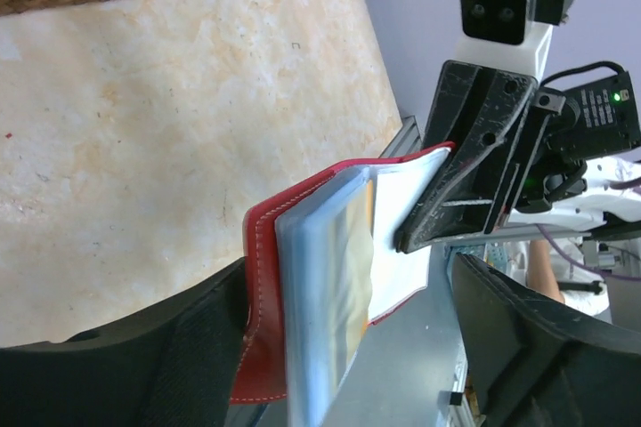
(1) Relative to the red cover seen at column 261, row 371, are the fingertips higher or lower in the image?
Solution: higher
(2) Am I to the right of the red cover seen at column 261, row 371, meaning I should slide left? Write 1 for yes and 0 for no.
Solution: 1
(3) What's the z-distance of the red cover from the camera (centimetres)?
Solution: 13.4
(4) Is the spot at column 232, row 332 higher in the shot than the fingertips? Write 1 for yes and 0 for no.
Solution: 0
